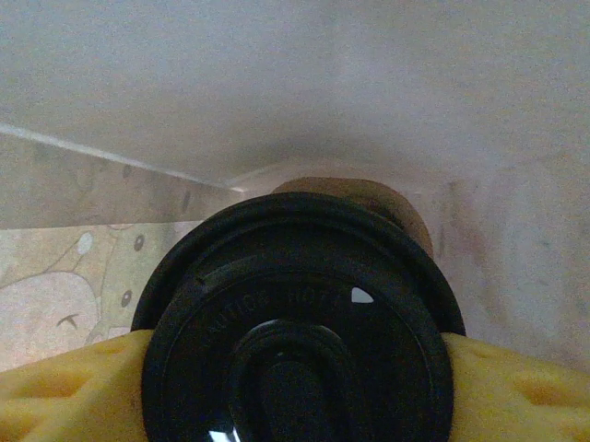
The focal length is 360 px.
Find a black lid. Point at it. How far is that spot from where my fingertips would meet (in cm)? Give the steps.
Where the fingertips would meet: pixel (298, 350), depth ≈ 9.4 cm
Black lid: pixel (298, 312), depth ≈ 7.4 cm
Forward = object depth − fingertip depth = 7.4 − 9.4 = -2.0 cm
Right of the fingertips ≈ 0.0 cm
Down from the fingertips ≈ -1.5 cm
Straight-line distance = √(forward² + right² + down²) = √((-2.0)² + 0.0² + (-1.5)²) = 2.5 cm
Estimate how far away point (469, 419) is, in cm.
7.4
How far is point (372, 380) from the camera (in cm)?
7.3
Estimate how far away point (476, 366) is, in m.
0.073
